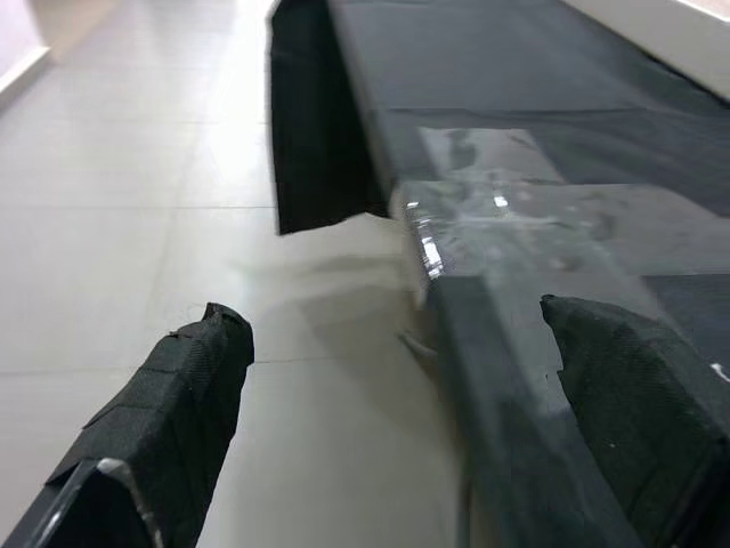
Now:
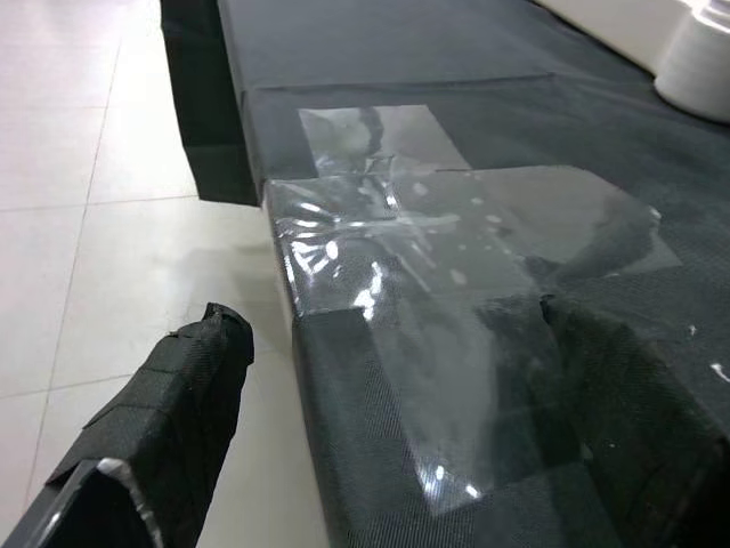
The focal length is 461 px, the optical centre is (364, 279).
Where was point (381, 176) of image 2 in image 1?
[491, 184]
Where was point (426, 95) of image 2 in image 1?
[525, 121]
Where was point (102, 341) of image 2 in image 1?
hidden
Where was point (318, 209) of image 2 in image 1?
[442, 204]
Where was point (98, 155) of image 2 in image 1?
[189, 165]
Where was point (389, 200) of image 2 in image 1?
[498, 202]
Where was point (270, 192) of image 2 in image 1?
[403, 188]
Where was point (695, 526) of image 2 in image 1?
on the gripper
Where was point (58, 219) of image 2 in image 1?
[151, 219]
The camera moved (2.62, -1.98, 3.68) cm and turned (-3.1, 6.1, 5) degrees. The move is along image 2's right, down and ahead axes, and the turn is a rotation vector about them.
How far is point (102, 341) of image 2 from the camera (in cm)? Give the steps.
In image 1: hidden, so can't triangulate
Depth ~ 80.8 cm
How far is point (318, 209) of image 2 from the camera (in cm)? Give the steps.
In image 1: (442, 204)
Lens distortion: small
Corrected for the turn = (442, 204) rotated by (3.1, -6.1, -5) degrees = (385, 175)
Parallax in x = 385 - 318 = 67 px
Pixels from centre = 385 - 364 = 21 px
Depth = (focal length * move right - pixels from centre * move ahead) / parallax = (461 * 2.62 - 21 * 3.68) / 67 = (1207.82 - 77.28) / 67 = 1130.54 / 67 = 16.9 cm
